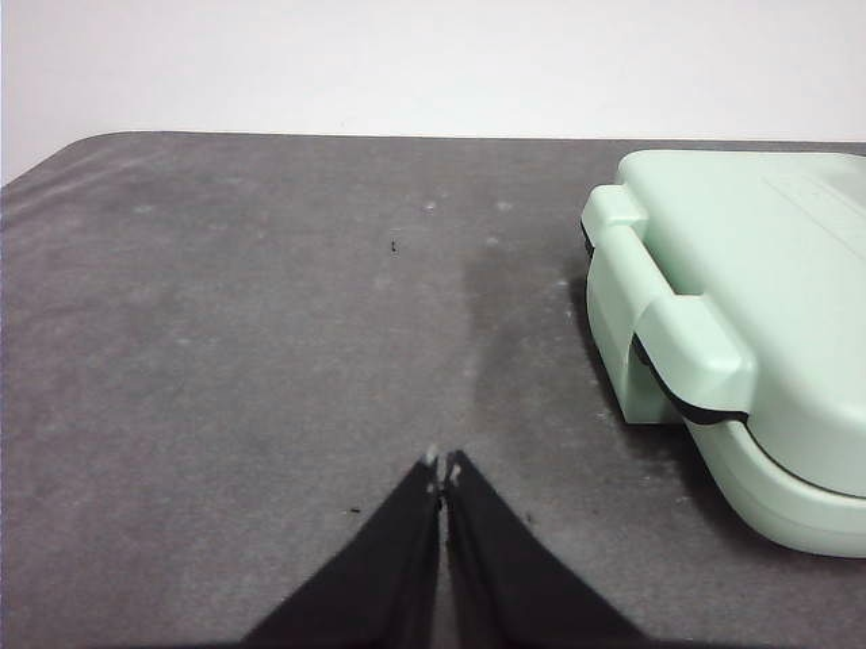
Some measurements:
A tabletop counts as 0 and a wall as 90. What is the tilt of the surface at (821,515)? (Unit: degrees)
85
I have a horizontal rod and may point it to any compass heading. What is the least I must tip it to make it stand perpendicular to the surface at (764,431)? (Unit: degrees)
4
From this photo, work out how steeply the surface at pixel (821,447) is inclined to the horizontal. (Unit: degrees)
86
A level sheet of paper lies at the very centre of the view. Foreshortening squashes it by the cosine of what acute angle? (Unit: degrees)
56
